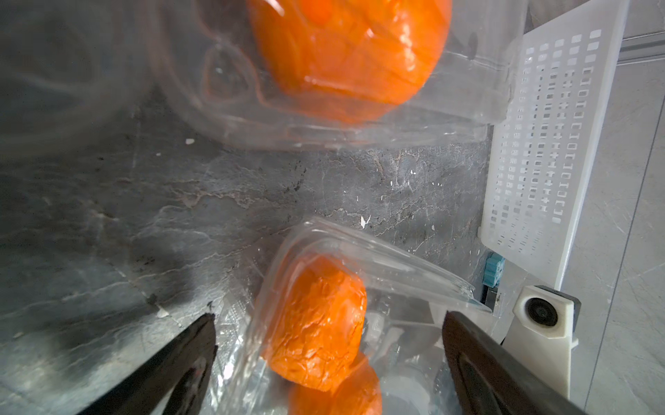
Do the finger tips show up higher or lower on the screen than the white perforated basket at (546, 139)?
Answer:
Lower.
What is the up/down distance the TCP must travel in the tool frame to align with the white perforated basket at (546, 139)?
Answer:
22 mm up.
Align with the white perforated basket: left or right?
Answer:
Right.
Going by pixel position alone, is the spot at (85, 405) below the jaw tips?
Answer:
Yes.
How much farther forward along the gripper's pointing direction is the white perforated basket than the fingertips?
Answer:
Roughly 217 mm.
